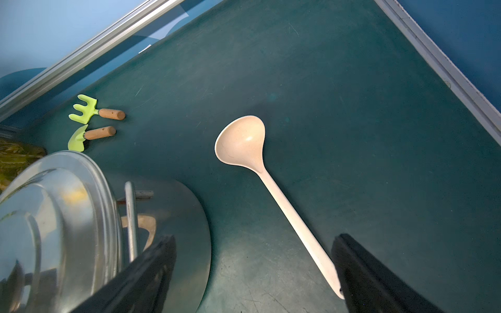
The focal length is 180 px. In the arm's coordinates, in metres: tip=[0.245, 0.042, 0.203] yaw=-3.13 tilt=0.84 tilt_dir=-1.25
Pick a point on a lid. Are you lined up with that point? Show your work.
Lid: at (61, 240)
Spot straight below the gripper: (290, 225)
Offset right in the image ≈ -0.165 m
Offset up in the image ≈ -0.005 m
Image right, in the arm's axes = (cos(yaw), sin(yaw)) = (cos(-3.13), sin(-3.13)) = (-1.000, -0.012)
Image up, in the arm's axes = (-sin(yaw), cos(yaw)) = (0.012, -1.000)
Move = offset right · image right + offset up · image up = -0.165 · (-1.000, -0.012) + (-0.005) · (0.012, -1.000) = (0.165, 0.007) m
Target = tip + move = (0.245, 0.042) + (0.165, 0.007) = (0.410, 0.049) m
Length of the move = √(0.165² + 0.007²) = 0.165 m
Lined up (within 0.02 m)? 0.165 ≥ 0.02, so no
